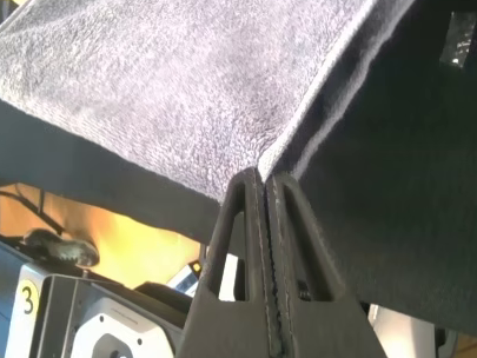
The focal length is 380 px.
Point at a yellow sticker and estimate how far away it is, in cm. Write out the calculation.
Location: (26, 287)
Endpoints: (28, 279), (28, 315)
Size in pixels = 315 − 279 = 36 px
Actual size ≈ 4.3 cm
Distance from the camera = focal length × actual size / size in pixels = 380 × 4.3 / 36 = 45.4 cm
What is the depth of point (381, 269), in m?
0.265
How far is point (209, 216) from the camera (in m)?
0.348
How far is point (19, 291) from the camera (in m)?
0.491
